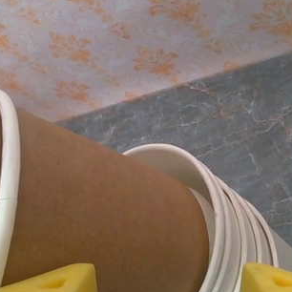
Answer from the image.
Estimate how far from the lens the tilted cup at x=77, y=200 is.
0.099 m
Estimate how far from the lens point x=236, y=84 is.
0.373 m
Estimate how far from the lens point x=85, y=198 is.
0.102 m
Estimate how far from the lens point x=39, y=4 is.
0.362 m
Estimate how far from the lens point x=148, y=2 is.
0.335 m
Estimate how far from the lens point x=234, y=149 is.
0.344 m
